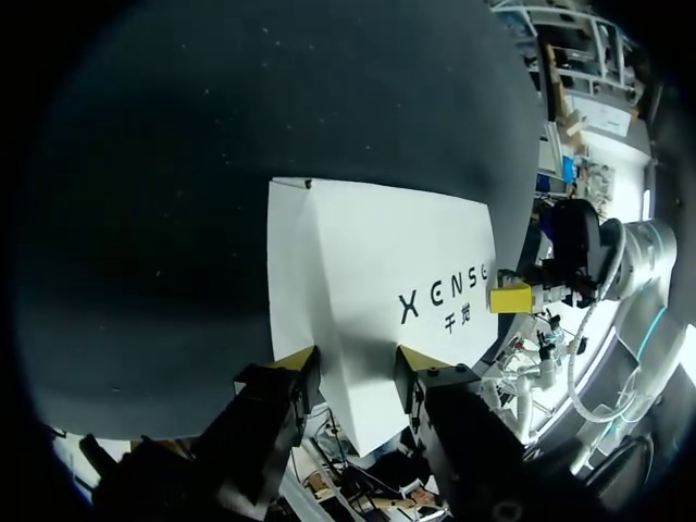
Is the box seen at (x=371, y=271) in excess of 19 centimetres from the lens? (Y/N)
Answer: N
Verify: pixel (x=209, y=198) has smaller depth from the camera than pixel (x=467, y=117). (Y/N)
Answer: Y
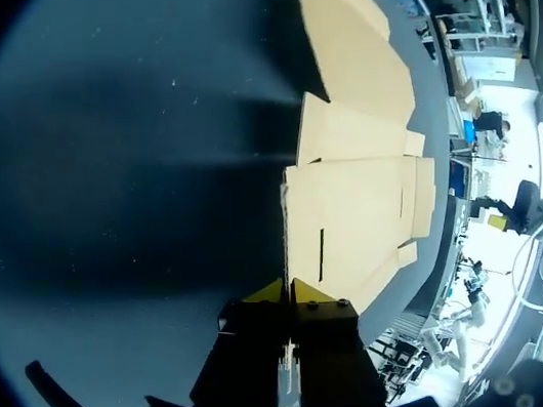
Is the flat box seen at (x=356, y=209) in excess of 43 centimetres from the lens? (Y/N)
Answer: N
Verify: pixel (x=379, y=352) has smaller depth from the camera than pixel (x=421, y=266). (Y/N)
Answer: N
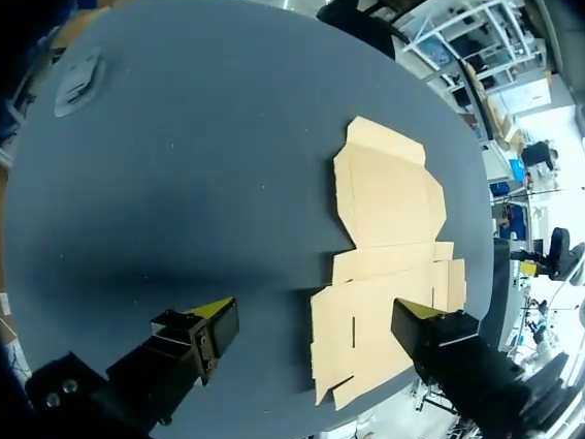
Is the flat box seen at (x=383, y=252) in excess of 40 centimetres from the lens? (Y/N)
Answer: N
Verify: pixel (x=485, y=164) has smaller depth from the camera than pixel (x=325, y=216). (Y/N)
Answer: N
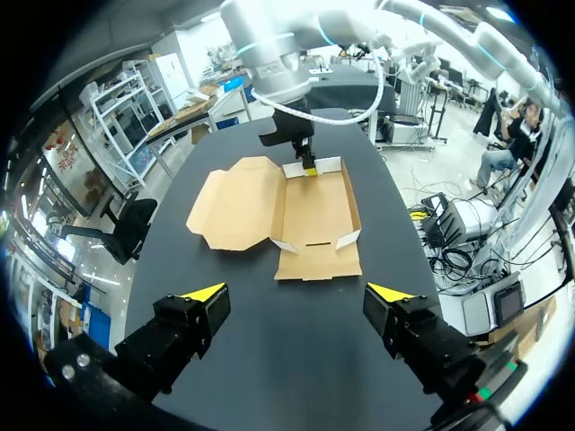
Is pixel (x=204, y=214) in excess of 18 centimetres from the lens? (Y/N)
Answer: Y
Verify: pixel (x=187, y=85) has smaller depth from the camera than the box seen at (x=315, y=211). (Y/N)
Answer: N
